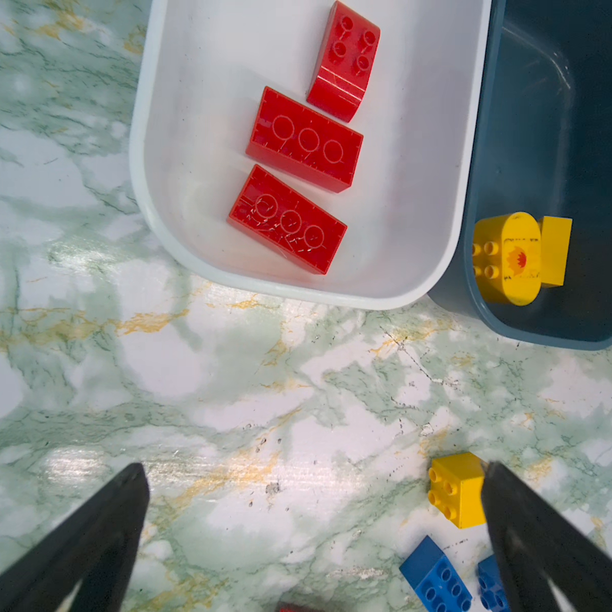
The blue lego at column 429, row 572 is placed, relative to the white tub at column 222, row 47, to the right in this shot.
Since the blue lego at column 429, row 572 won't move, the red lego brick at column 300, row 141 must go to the right in the image to meet it.
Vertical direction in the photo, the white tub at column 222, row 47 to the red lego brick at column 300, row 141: down.
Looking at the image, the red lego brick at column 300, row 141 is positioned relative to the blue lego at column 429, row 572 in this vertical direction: up.
